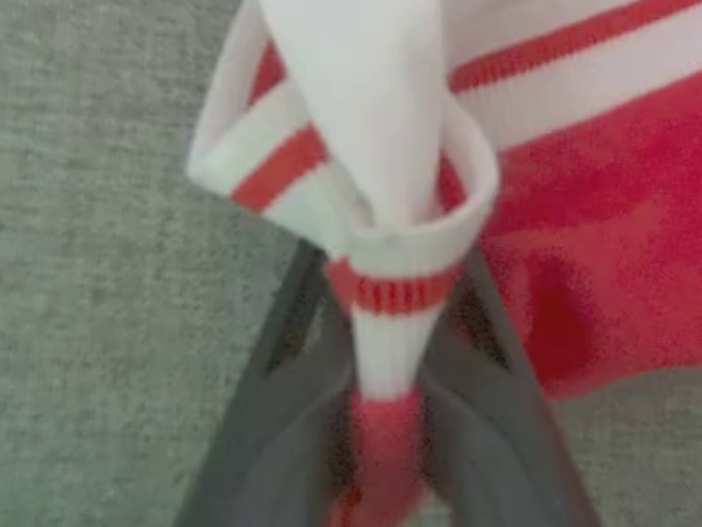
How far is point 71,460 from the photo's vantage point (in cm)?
10.0

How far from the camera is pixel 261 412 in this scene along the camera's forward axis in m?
0.07

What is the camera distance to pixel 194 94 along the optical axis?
100 millimetres

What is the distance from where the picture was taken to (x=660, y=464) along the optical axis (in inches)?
4.58

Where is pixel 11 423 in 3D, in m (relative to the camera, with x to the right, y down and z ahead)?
(-0.035, 0.016, 0.098)

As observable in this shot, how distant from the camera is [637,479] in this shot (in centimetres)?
11.6

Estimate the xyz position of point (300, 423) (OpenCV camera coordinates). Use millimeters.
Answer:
(-4, 12, 74)

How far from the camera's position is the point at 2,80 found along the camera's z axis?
0.10 metres

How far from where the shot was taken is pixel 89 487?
10.0 cm

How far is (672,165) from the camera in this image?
0.10 metres

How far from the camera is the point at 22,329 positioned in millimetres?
98

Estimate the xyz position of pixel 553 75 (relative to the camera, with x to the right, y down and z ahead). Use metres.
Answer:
(0.025, -0.023, 0.103)
